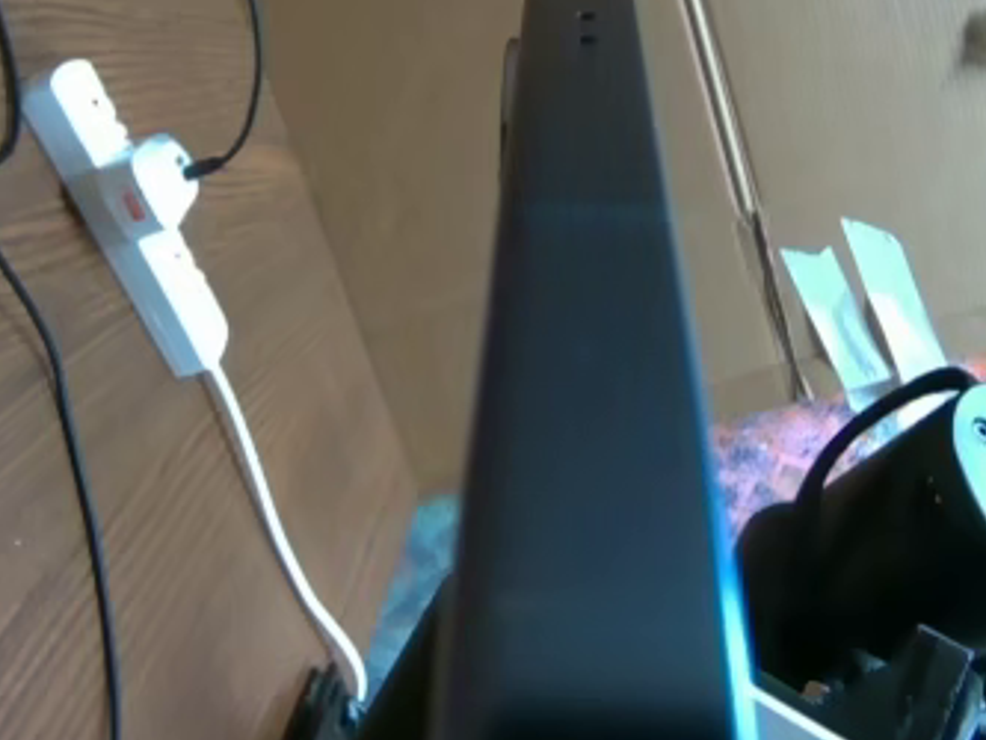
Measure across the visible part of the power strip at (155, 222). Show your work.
Real span ≈ 20.1 cm
Edges: (64, 63), (224, 343)
Span in the image = √((224 − 64)² + (343 − 63)²) = 322 px
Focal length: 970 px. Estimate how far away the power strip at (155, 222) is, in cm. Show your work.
Distance from the camera = focal length × real span ÷ span in the image = 970 × 20.1 ÷ 322 = 60.5 cm
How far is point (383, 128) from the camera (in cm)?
101.1
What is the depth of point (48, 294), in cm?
51.5
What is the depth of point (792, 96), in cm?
97.8
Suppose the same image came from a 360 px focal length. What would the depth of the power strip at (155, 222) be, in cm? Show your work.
Distance from the camera = focal length × real span ÷ span in the image = 360 × 20.1 ÷ 322 = 22.5 cm
